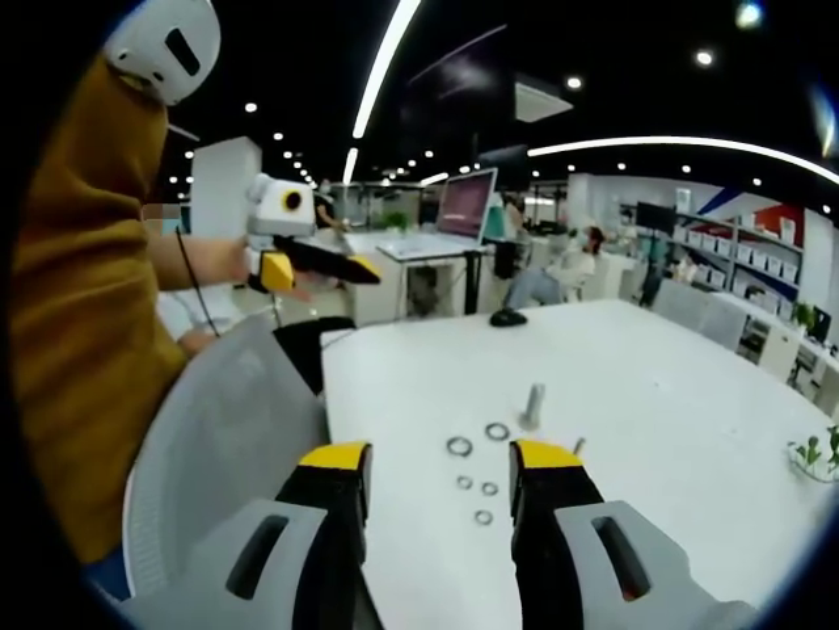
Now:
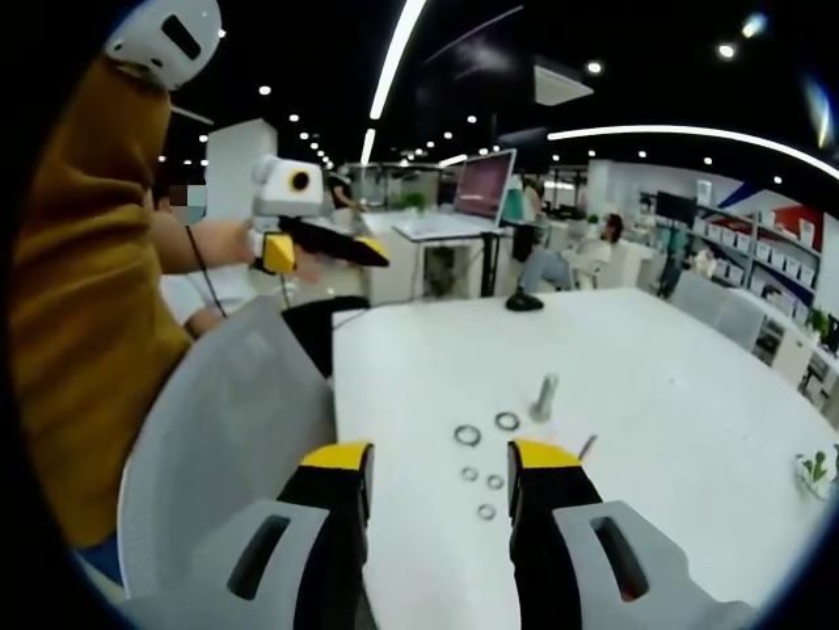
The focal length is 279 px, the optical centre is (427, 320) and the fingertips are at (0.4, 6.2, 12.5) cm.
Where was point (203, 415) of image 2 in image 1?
[202, 431]
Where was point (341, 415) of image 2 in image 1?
[334, 429]
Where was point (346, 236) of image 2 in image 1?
[339, 255]
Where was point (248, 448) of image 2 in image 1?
[242, 464]
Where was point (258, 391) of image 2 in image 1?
[250, 410]
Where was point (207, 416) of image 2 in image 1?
[205, 433]
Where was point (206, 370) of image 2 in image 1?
[203, 387]
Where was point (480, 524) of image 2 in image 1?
[477, 530]
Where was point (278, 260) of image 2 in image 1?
[276, 278]
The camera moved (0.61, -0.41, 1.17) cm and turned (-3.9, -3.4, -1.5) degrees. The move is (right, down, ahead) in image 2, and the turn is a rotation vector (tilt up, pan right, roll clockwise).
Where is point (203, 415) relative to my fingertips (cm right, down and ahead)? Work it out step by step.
Same point in image 1: (202, 431)
Lens distortion: too large to triangulate
Estimated depth ≈ 18.0 cm
Right of the camera ≈ -20.2 cm
Down from the camera ≈ 8.5 cm
From the fingertips = (right, down, depth) - fingertips = (-20.2, 8.5, 18.0) - (0.4, 6.2, 12.5) = (-20.6, 2.3, 5.5) cm
Would the fingertips close on that exact spot? no
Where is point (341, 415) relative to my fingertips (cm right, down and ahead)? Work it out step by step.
Same point in image 1: (334, 429)
Lens distortion: too large to triangulate
Estimated depth ≈ 34.2 cm
Right of the camera ≈ -11.4 cm
Down from the camera ≈ 12.5 cm
From the fingertips = (right, down, depth) - fingertips = (-11.4, 12.5, 34.2) - (0.4, 6.2, 12.5) = (-11.8, 6.3, 21.7) cm
Would the fingertips close on that exact spot? no
